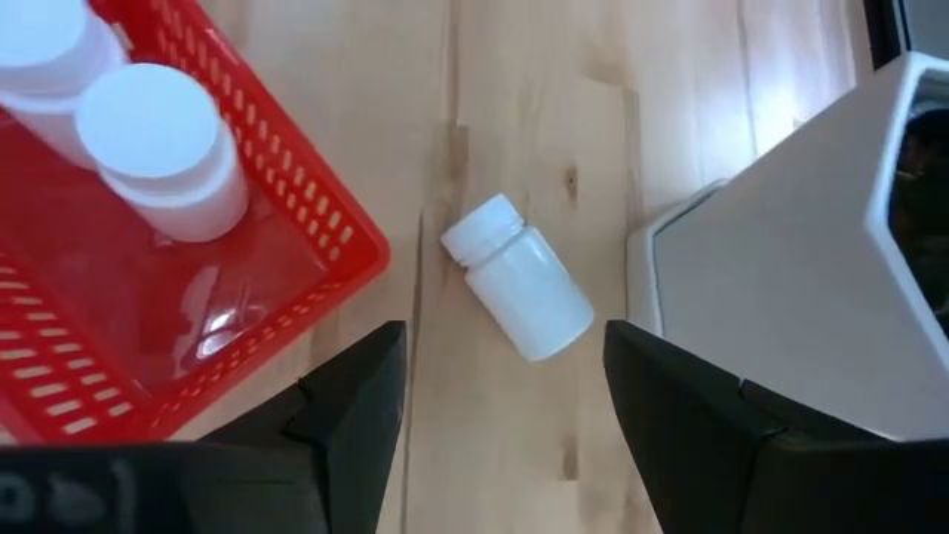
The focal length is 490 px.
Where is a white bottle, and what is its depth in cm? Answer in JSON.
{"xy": [522, 284], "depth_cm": 20.5}
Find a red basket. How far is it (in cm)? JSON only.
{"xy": [146, 318], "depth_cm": 18.8}
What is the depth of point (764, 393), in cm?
7.0
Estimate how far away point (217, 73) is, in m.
0.174
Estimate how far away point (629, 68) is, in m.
0.297
